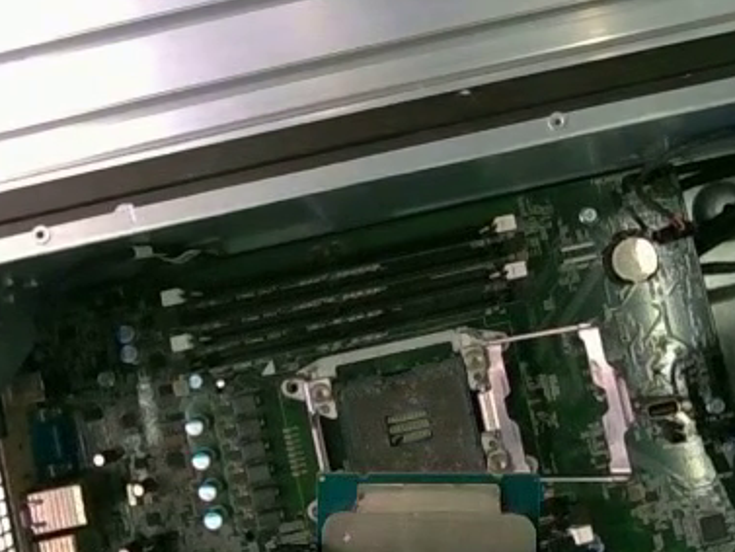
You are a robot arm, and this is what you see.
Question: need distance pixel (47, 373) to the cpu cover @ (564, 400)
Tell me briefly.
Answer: About 9.1 inches, straight-line.

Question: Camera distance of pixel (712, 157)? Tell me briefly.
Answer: It's 14.1 inches away.

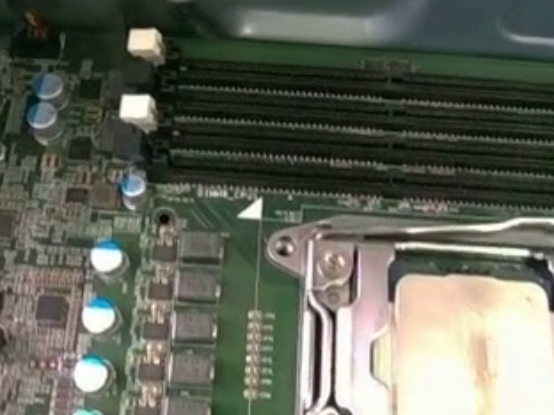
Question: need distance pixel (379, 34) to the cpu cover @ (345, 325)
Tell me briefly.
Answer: About 3.4 inches, straight-line.

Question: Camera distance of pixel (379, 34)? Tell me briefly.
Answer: It's 8.1 inches away.

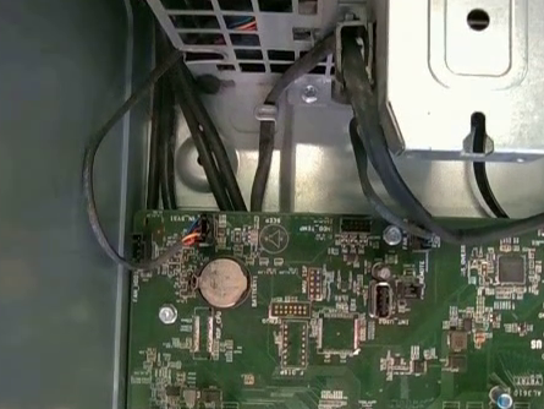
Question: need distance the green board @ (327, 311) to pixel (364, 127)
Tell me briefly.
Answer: About 3.6 inches, straight-line.

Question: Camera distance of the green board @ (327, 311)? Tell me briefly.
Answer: It's 7.9 inches away.

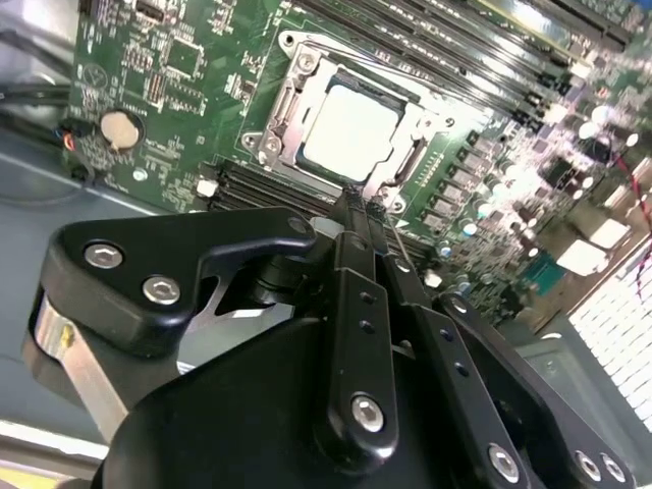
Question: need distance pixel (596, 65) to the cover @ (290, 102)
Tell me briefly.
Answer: About 6.1 inches, straight-line.

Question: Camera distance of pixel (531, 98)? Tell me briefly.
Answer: It's 8.1 inches away.

